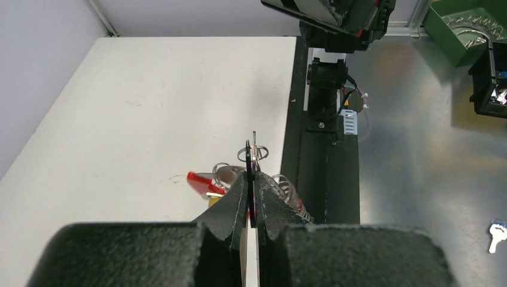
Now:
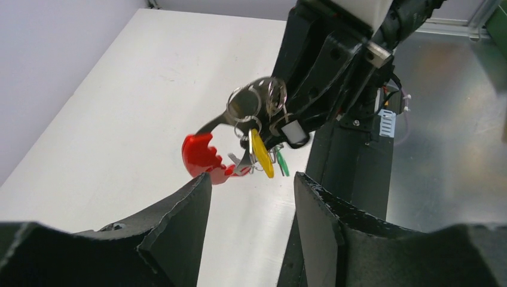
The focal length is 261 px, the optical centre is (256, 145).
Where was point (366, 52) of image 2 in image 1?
moved
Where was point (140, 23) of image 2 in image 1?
[101, 52]
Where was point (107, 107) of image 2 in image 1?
[74, 139]
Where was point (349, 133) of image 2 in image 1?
[316, 135]
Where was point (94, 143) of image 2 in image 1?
[63, 178]
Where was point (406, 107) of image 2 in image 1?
[365, 105]
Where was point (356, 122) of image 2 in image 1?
[321, 124]
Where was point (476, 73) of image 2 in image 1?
[422, 67]
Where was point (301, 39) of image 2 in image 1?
moved
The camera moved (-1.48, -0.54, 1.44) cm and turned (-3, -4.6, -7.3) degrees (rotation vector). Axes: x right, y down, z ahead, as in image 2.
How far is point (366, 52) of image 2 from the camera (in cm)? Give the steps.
Same point in image 1: it moved, so can't triangulate
Depth ≈ 17.9 cm
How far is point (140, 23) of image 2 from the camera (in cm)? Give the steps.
Same point in image 1: (101, 52)
Lens distortion: small
With the camera's turn undone = (101, 52) rotated by (3, 4.6, 7.3) degrees = (139, 23)
Disparity in x = 139 − 140 = -1 px, too small to triangulate
Depth ≈ 86.6 cm
